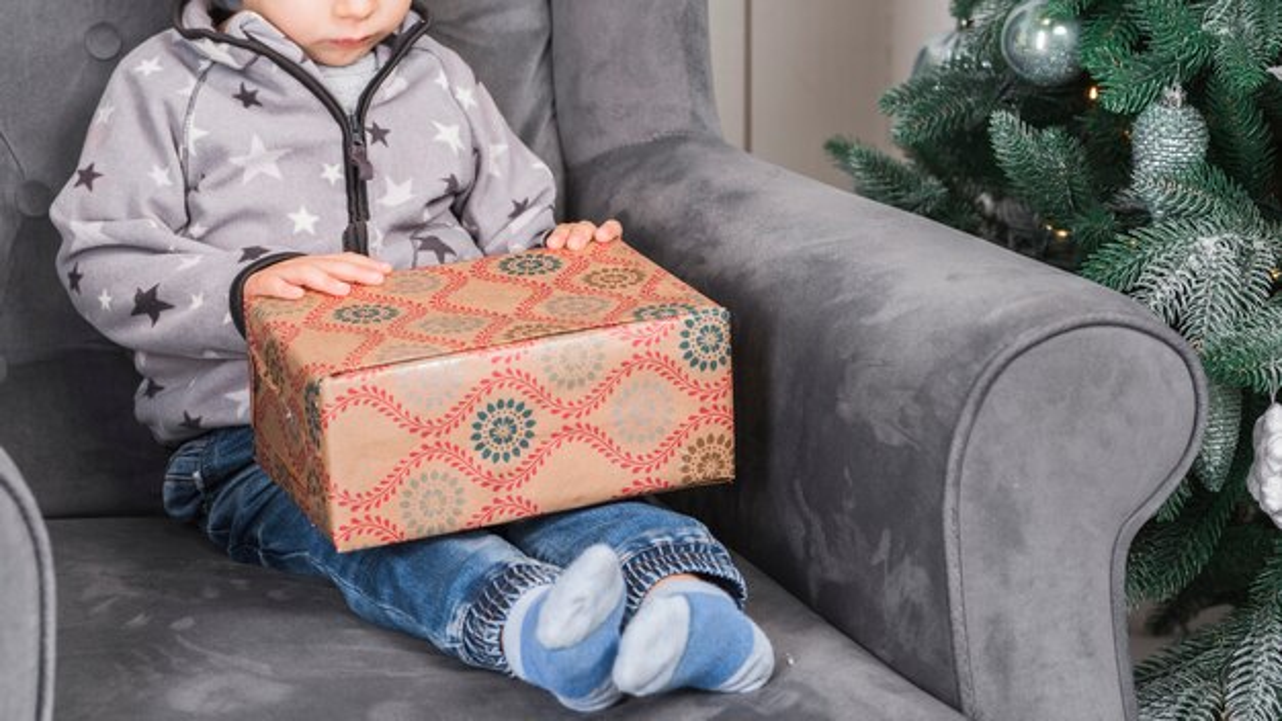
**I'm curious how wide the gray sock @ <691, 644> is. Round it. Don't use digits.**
Six centimetres.

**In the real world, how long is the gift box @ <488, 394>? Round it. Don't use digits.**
Thirty centimetres.

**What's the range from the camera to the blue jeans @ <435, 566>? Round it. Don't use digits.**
One hundred sixty-nine centimetres.

